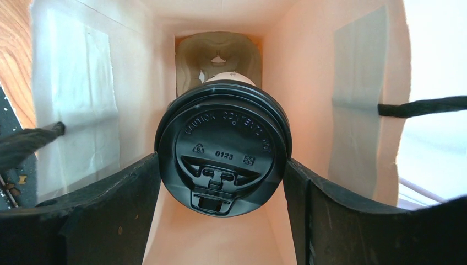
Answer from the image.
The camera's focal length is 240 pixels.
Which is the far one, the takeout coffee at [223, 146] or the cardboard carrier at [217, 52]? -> the cardboard carrier
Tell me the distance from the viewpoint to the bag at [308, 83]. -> 18.0 cm
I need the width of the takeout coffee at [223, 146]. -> 8.0 cm
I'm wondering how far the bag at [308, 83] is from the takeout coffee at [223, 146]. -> 9.0 cm
